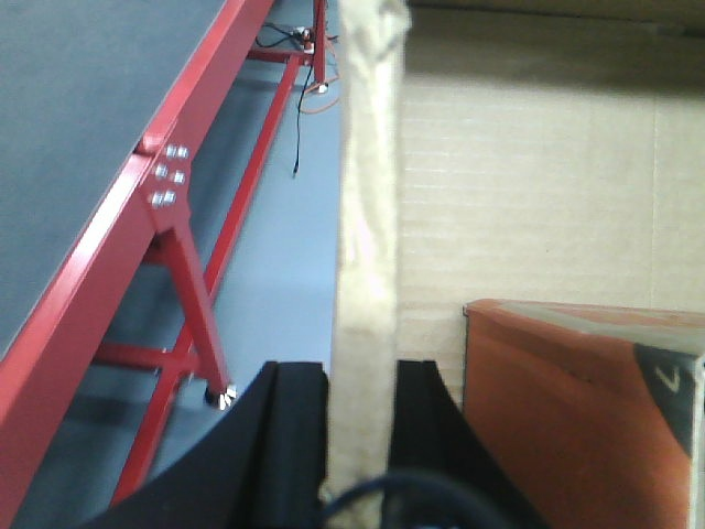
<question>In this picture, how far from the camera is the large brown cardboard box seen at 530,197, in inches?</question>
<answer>around 10.6 inches</answer>
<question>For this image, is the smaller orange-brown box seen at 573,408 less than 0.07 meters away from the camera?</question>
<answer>no</answer>
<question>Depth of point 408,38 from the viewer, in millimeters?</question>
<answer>around 275 millimeters</answer>
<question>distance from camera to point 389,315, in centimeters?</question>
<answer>around 8.3 centimeters</answer>
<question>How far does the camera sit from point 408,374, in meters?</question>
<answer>around 0.103 meters</answer>
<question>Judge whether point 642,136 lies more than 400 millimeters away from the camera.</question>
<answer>no</answer>
